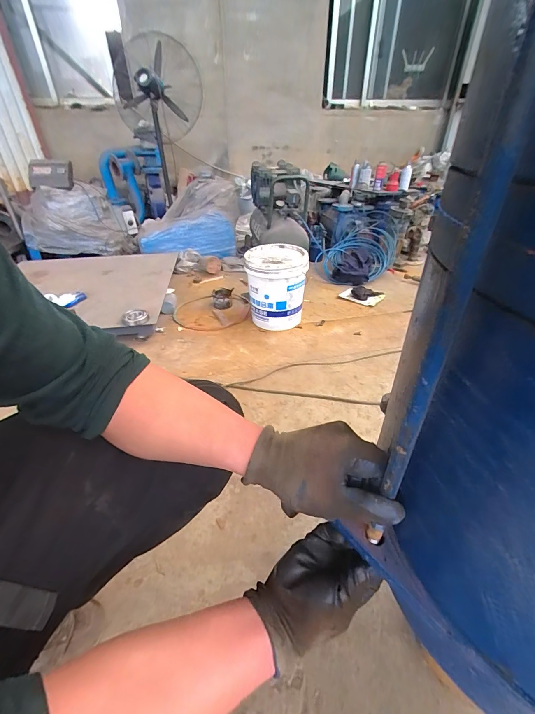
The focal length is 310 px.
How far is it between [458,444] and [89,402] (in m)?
0.359

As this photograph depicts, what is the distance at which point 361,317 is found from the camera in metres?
1.527

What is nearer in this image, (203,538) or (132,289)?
(203,538)

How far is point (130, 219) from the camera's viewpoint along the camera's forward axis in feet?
8.093

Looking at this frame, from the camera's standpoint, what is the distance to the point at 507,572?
0.208 metres

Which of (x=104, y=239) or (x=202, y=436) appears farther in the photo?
(x=104, y=239)

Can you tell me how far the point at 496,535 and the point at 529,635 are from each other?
7.6cm

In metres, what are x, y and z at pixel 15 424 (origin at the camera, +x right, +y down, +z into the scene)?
(-0.306, 0.081, 0.379)

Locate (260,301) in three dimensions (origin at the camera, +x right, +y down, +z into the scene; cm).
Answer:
(-3.1, -24.3, 136.6)

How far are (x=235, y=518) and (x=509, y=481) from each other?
2.229ft

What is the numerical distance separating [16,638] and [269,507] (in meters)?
0.534

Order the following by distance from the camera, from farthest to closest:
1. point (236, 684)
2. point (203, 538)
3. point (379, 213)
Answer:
point (379, 213)
point (203, 538)
point (236, 684)

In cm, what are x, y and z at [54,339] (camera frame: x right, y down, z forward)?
(-20.9, -1.7, 30.7)

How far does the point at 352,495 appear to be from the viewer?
0.952ft

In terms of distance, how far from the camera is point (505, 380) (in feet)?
0.592

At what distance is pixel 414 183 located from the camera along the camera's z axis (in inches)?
93.06

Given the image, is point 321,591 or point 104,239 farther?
point 104,239

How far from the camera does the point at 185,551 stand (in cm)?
68.7

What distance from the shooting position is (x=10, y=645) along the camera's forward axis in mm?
302

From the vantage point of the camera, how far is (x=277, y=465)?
308 mm

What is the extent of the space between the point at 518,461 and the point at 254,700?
62.1 cm

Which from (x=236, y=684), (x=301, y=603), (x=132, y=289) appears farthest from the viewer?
(x=132, y=289)

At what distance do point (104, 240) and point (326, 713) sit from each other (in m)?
2.237
